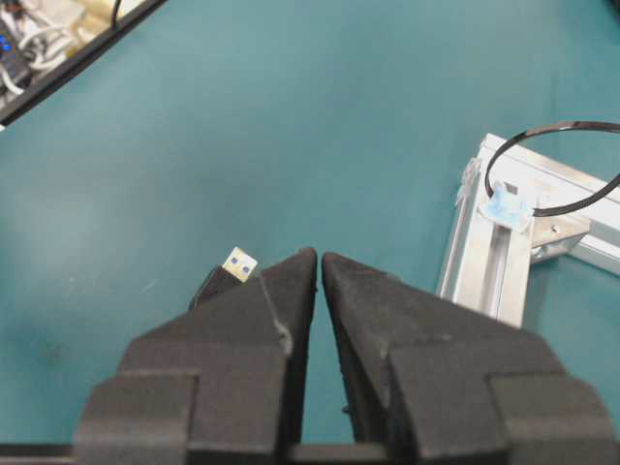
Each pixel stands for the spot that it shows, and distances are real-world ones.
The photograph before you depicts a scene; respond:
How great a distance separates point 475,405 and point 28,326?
19.4cm

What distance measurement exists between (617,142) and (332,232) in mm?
201

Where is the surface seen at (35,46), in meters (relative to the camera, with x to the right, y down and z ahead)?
(-0.133, -0.096, 0.309)

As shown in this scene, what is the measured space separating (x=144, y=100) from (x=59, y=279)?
0.351 feet

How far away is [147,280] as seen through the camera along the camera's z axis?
246 millimetres

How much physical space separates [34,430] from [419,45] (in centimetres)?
30.2

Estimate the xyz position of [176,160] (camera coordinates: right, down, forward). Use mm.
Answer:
(-59, -37, 286)

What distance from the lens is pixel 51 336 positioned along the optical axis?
0.223 meters

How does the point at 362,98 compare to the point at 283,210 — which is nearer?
the point at 283,210

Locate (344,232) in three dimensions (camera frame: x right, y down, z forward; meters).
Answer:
(0.017, -0.004, 0.285)

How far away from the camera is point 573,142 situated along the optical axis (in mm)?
362

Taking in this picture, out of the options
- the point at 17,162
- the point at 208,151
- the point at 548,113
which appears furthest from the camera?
the point at 548,113

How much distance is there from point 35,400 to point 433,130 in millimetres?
235

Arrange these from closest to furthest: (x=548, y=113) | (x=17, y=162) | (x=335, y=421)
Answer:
(x=335, y=421)
(x=17, y=162)
(x=548, y=113)

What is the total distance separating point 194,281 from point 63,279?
0.160 feet

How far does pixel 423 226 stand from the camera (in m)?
0.298

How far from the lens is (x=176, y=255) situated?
256mm

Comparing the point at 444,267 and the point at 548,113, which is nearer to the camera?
the point at 444,267

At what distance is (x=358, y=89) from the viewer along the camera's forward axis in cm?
34.6

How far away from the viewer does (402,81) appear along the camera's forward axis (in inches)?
14.16

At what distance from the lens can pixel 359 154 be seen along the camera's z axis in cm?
31.6

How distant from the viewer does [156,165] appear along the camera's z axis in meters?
0.281

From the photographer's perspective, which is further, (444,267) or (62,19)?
(62,19)
